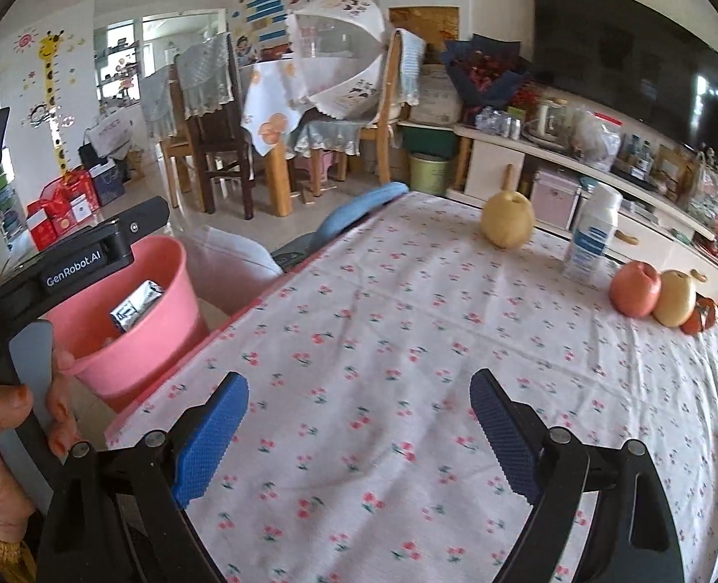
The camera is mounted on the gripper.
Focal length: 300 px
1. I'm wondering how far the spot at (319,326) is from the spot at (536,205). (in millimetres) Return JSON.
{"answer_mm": 1245}
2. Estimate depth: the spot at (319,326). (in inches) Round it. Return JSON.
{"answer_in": 11}
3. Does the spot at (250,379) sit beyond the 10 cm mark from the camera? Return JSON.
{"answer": true}
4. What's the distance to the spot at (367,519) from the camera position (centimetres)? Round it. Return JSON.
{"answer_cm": 15}
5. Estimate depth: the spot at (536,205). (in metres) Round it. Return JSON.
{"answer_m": 1.13}
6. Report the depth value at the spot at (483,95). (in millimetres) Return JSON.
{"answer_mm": 1059}
